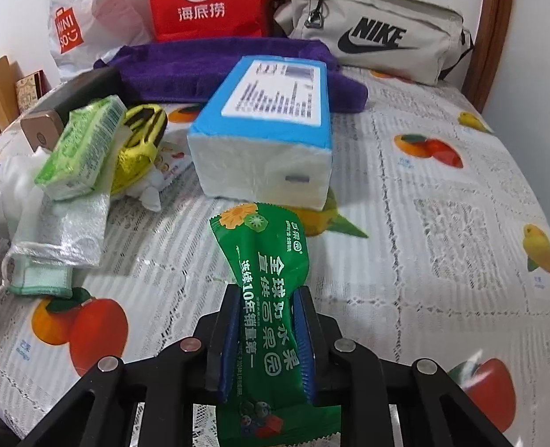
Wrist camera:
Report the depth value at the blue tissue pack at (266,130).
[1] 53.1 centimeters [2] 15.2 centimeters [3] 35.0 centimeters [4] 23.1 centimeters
2
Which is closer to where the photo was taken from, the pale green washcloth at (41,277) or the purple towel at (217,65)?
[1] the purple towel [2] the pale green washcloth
2
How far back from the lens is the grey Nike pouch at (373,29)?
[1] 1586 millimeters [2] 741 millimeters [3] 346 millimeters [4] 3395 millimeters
3
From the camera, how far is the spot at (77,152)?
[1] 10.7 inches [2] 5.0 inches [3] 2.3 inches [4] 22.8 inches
2
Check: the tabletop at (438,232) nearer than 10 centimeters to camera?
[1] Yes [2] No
2
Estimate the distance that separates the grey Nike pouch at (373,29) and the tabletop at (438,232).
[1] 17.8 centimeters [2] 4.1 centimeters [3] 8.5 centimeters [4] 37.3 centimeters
4
